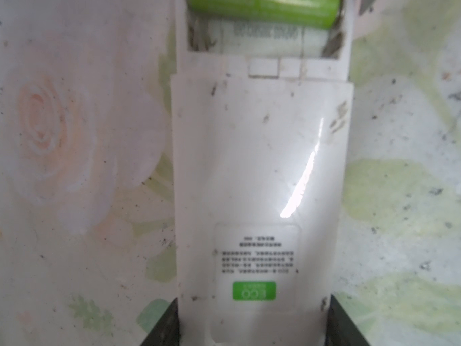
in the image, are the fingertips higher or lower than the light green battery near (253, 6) Lower
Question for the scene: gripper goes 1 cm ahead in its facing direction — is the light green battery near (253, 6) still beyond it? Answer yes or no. Yes
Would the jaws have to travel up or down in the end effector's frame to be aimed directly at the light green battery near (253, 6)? Up
